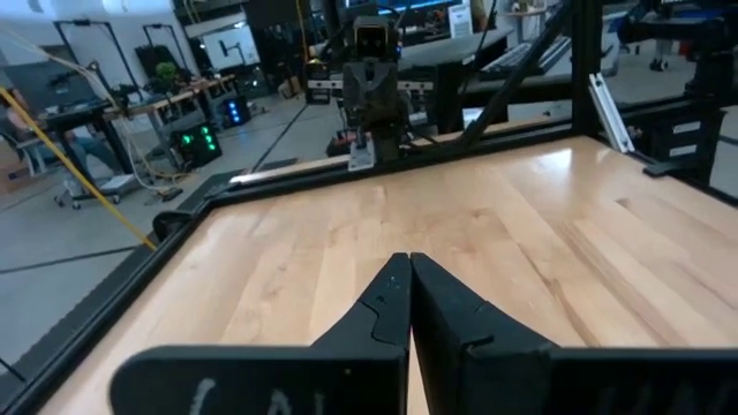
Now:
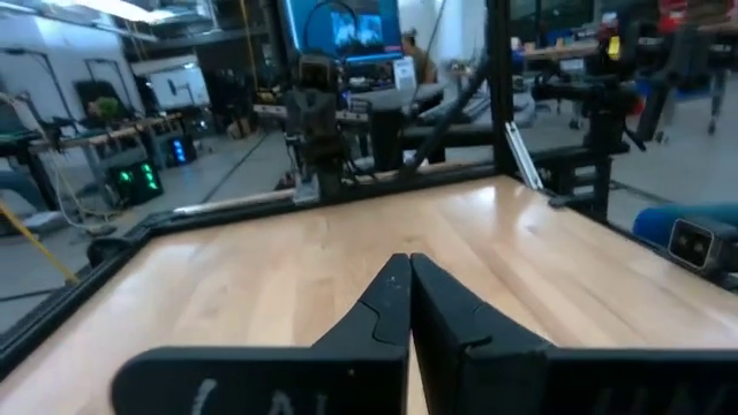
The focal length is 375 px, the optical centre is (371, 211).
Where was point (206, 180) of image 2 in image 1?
[261, 140]
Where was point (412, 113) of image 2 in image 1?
[472, 66]
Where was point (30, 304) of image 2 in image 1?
[116, 260]
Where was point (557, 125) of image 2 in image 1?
[634, 66]
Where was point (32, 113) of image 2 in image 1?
[102, 82]
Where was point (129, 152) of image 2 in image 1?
[189, 116]
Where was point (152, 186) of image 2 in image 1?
[212, 147]
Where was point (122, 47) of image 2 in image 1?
[175, 10]
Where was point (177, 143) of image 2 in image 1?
[231, 104]
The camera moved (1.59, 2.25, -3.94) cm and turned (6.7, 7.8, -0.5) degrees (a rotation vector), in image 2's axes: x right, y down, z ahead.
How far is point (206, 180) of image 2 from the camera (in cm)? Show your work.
In image 1: (261, 140)
Lens distortion: small
With the camera's turn undone = (261, 140) rotated by (-6.7, -7.8, 0.5) degrees = (206, 181)
Shift in y = 181 − 180 = 1 px, too small to triangulate
Depth ≈ 477.3 cm
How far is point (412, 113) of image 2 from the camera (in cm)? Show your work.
In image 1: (472, 66)
Lens distortion: small
With the camera's turn undone = (472, 66) rotated by (-6.7, -7.8, 0.5) degrees = (417, 118)
Shift in x = 417 − 412 = 5 px, too small to triangulate
Depth ≈ 107.5 cm
